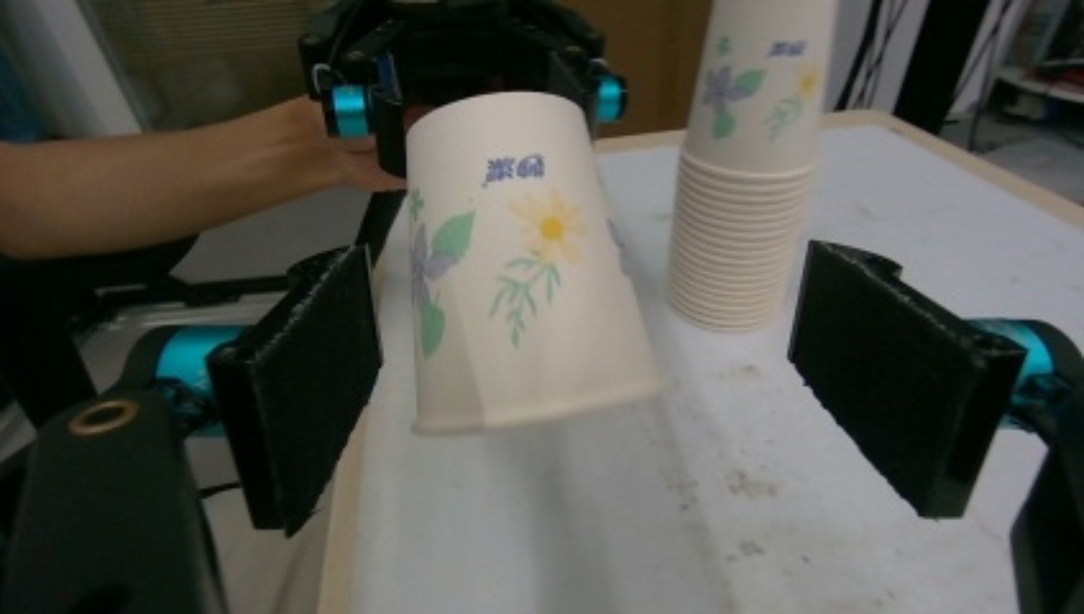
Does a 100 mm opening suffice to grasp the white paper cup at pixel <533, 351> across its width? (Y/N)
Y
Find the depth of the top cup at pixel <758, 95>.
255 mm
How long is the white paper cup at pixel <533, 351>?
80 mm
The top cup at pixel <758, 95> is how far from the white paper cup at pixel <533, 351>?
197 mm
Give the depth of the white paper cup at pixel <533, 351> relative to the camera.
125 mm
